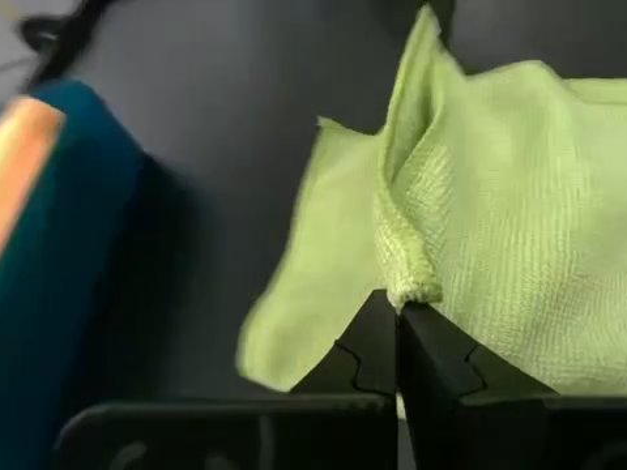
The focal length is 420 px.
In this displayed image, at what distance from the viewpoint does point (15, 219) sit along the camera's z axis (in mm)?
259

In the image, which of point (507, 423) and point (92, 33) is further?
point (92, 33)

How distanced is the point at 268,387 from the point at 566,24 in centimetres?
25.2

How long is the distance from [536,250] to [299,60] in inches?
9.73

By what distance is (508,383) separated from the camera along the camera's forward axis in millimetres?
58

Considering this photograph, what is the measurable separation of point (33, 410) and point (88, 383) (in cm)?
2.8

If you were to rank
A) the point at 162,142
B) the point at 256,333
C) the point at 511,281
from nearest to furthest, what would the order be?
the point at 511,281 < the point at 256,333 < the point at 162,142

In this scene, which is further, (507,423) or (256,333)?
(256,333)

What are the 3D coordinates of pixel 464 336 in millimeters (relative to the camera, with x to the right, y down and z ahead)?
(28, 19, 76)

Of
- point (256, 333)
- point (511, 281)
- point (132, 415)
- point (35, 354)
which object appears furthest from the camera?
point (35, 354)

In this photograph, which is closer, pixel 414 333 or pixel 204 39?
pixel 414 333

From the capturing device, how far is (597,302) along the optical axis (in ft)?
0.437

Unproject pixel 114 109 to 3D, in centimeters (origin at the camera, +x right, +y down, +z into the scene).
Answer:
(-18.8, -12.0, 42.1)

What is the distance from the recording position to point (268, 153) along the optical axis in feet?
0.945

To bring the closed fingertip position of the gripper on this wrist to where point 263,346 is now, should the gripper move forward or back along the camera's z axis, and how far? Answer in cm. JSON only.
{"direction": "forward", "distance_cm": 10.1}

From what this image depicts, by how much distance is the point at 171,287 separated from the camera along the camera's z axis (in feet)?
0.889

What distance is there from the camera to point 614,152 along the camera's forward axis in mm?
156

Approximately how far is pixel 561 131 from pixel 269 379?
16.7 cm

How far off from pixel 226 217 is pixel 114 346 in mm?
104

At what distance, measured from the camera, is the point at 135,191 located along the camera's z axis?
34.0 cm

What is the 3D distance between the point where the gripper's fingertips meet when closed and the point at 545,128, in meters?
0.114

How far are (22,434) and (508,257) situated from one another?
269mm

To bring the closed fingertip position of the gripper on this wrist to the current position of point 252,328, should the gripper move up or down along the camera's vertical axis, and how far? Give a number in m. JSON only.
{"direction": "down", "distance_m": 0.028}

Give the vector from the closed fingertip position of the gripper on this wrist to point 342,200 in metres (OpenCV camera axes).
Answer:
(-0.005, -0.039, 0.123)

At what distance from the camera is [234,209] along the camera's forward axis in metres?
0.278

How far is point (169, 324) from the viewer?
257mm

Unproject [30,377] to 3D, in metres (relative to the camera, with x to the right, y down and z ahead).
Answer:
(-0.160, 0.081, 0.254)
